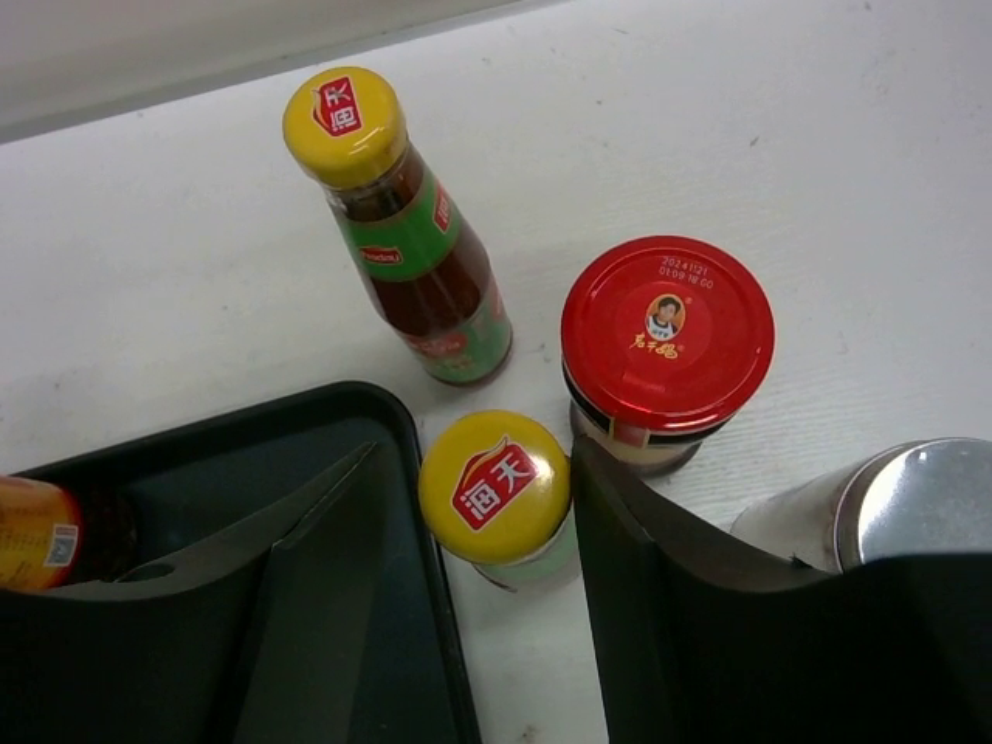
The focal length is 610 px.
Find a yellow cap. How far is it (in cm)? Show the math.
Location: (343, 120)
Endpoints: (304, 84), (388, 169)
Apparent size = √((388 − 304)² + (169 − 84)²) = 120 px
Real size ≈ 3.3 cm
Depth = focal length × real size / apparent size = 610 × 3.3 / 120 = 16.8 cm
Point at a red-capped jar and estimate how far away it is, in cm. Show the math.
Location: (667, 318)
Endpoints: (569, 295), (745, 399)
Apparent size = √((745 − 569)² + (399 − 295)²) = 204 px
Real size ≈ 6.3 cm
Depth = focal length × real size / apparent size = 610 × 6.3 / 204 = 18.8 cm
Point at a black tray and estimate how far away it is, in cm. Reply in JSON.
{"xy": [194, 479], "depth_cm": 34.2}
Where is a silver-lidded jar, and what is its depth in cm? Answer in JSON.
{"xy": [918, 496], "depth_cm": 15.4}
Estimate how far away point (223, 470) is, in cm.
34.1
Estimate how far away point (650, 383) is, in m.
0.187
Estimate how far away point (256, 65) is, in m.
0.433
